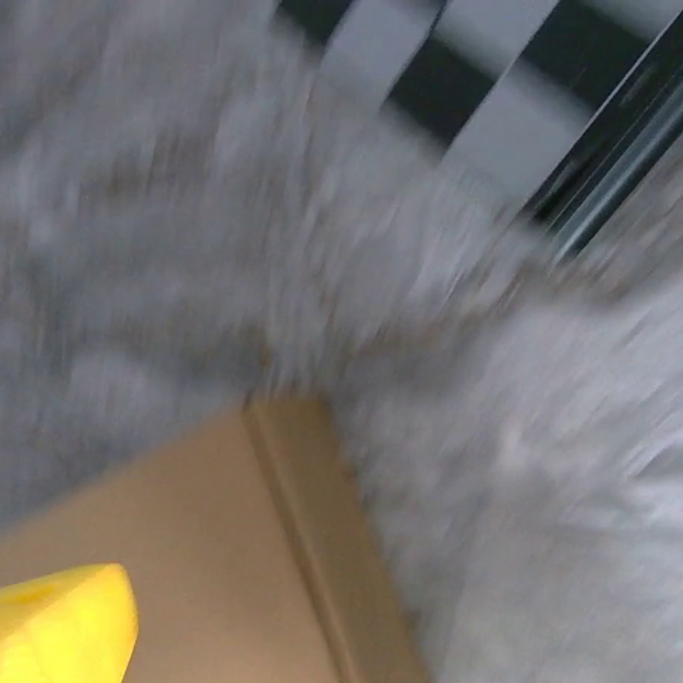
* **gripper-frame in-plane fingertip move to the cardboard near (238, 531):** 82 mm to the left / 108 mm down
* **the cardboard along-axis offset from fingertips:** 139 mm
